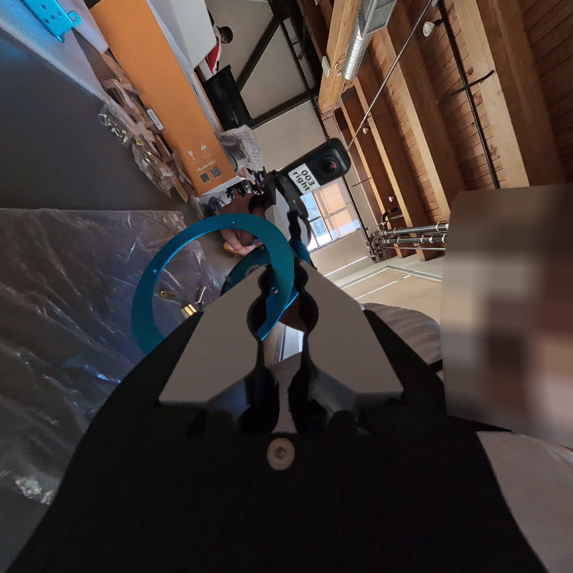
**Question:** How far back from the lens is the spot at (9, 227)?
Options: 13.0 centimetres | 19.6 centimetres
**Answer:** 13.0 centimetres

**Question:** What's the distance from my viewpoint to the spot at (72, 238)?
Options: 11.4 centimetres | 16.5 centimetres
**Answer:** 16.5 centimetres

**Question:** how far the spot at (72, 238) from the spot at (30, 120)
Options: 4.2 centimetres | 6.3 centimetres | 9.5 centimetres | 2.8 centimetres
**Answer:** 9.5 centimetres

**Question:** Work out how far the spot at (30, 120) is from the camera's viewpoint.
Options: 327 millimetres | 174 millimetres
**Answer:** 174 millimetres

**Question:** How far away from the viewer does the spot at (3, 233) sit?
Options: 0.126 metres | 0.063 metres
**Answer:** 0.126 metres

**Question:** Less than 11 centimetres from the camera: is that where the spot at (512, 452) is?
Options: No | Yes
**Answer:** No

